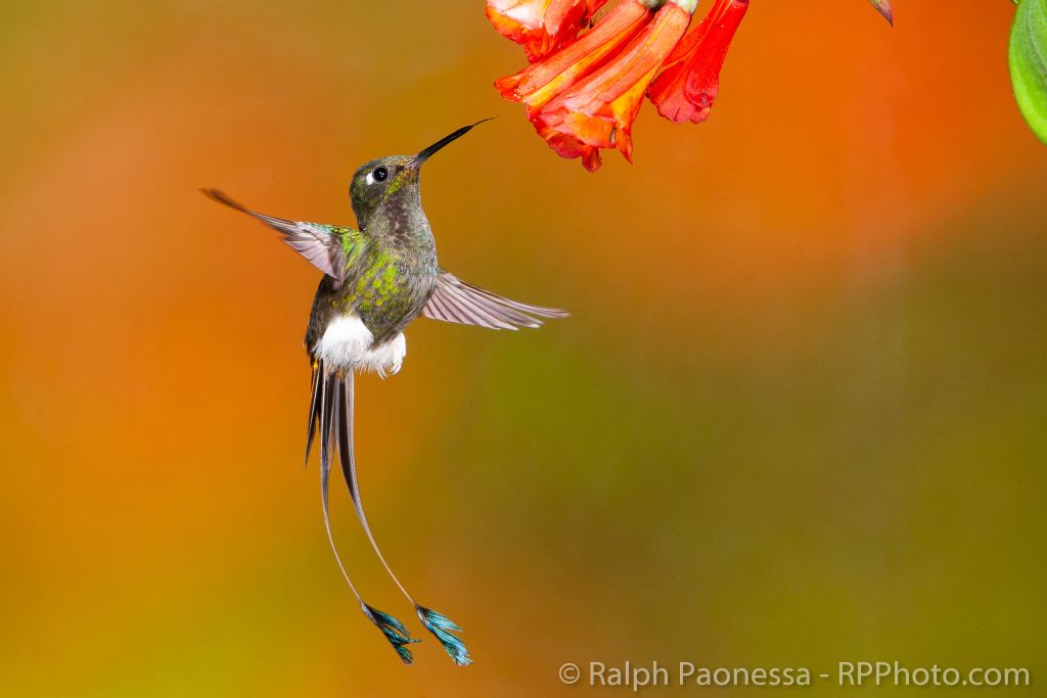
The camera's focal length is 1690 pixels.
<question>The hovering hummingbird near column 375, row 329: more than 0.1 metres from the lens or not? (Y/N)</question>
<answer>Y</answer>
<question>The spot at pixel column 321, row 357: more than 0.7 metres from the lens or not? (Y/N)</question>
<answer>N</answer>
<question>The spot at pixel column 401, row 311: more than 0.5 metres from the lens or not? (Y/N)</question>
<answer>N</answer>
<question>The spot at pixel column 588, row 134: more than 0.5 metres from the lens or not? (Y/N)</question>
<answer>N</answer>
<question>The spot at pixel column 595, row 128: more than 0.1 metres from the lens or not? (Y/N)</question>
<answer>Y</answer>
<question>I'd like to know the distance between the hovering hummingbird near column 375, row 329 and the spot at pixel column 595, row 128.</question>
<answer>approx. 0.090 metres</answer>
